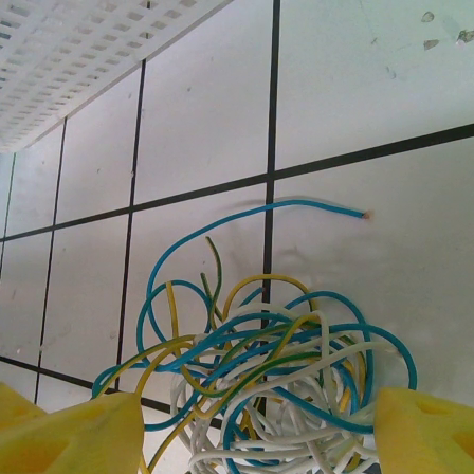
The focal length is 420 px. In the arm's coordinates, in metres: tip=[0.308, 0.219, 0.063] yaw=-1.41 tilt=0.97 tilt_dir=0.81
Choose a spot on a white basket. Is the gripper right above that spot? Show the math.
White basket: at (1, 68)
Going straight down, the gripper lands at: (339, 400)
Offset right in the picture: about -0.147 m
Offset up in the picture: about 0.159 m
Picture right, in the arm's axes = (cos(yaw), sin(yaw)) = (cos(-1.41), sin(-1.41)) = (0.160, -0.987)
Picture up, in the arm's axes = (-sin(yaw), cos(yaw)) = (0.987, 0.160)
Move = offset right * picture right + offset up * picture up = -0.147 * (0.160, -0.987) + 0.159 * (0.987, 0.160) = (0.133, 0.171) m
Target = tip + move = (0.308, 0.219) + (0.133, 0.171) = (0.441, 0.390) m
Distance to move = sqrt(0.133^2 + 0.171^2) = 0.217 m
Lined up (within 0.02 m)? 0.217 >= 0.02, so no
